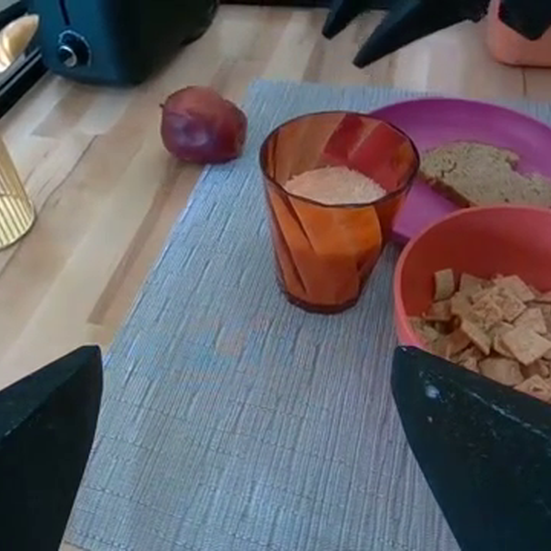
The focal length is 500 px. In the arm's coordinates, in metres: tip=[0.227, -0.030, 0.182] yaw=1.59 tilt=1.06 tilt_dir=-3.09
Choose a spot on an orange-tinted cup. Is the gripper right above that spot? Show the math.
Orange-tinted cup: at (329, 238)
Spot straight below the gripper: below the picture
Error right in the picture ≈ 0.055 m
Error up in the picture ≈ 0.145 m
Picture right, in the arm's axes = (cos(yaw), sin(yaw)) = (cos(1.59), sin(1.59)) = (-0.019, 1.000)
Picture up, in the arm's axes = (-sin(yaw), cos(yaw)) = (-1.000, -0.019)
Move = error right · picture right + error up · picture up = 0.055 · (-0.019, 1.000) + 0.145 · (-1.000, -0.019) = (-0.146, 0.052) m
Target = tip + move = (0.227, -0.030) + (-0.146, 0.052) = (0.081, 0.022) m
Length of the move = √((-0.146)² + 0.052²) = 0.155 m
Lined up (within 0.02 m)? 0.155 ≥ 0.02, so no
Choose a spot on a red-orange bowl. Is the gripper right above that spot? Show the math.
Red-orange bowl: at (537, 244)
Spot straight below the gripper: below the picture
Error right in the picture ≈ 0.189 m
Error up in the picture ≈ 0.158 m
Picture right, in the arm's axes = (cos(yaw), sin(yaw)) = (cos(1.59), sin(1.59)) = (-0.019, 1.000)
Picture up, in the arm's axes = (-sin(yaw), cos(yaw)) = (-1.000, -0.019)
Move = error right · picture right + error up · picture up = 0.189 · (-0.019, 1.000) + 0.158 · (-1.000, -0.019) = (-0.162, 0.186) m
Target = tip + move = (0.227, -0.030) + (-0.162, 0.186) = (0.065, 0.156) m
Length of the move = √((-0.162)² + 0.186²) = 0.247 m
Lined up (within 0.02 m)? 0.247 ≥ 0.02, so no
